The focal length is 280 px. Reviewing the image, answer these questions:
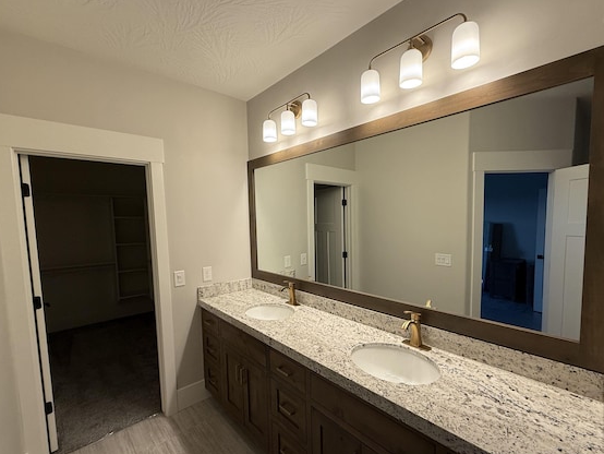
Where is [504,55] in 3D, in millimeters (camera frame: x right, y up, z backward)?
(817, 686, -1139)

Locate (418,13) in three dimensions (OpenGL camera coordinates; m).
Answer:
(0.57, 1.03, -1.41)

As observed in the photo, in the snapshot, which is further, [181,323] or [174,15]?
[181,323]

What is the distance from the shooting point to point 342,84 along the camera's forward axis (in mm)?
1810

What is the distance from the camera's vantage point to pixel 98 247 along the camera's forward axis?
4.36m

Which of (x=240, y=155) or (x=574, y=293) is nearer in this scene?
(x=574, y=293)

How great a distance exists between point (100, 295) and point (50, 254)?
0.83m

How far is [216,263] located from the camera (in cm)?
249

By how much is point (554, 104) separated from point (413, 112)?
0.56m

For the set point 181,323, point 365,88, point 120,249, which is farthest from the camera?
point 120,249

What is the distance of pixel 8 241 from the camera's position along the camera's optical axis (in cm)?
169

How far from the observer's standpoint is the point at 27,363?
1741mm

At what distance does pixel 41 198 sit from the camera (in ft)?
13.0

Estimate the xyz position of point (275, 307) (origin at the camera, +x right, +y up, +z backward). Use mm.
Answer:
(-201, -630, -2192)

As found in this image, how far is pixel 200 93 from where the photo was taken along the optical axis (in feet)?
7.90

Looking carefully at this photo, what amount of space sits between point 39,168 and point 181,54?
10.9ft

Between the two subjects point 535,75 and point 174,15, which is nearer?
point 535,75

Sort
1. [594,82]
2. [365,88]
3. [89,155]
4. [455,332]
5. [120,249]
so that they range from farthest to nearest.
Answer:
[120,249], [89,155], [365,88], [455,332], [594,82]

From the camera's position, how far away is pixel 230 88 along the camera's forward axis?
7.98ft

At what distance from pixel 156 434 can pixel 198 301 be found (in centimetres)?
96

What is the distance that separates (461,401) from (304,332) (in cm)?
86

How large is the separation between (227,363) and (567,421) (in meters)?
1.88

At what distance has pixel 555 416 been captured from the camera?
831mm
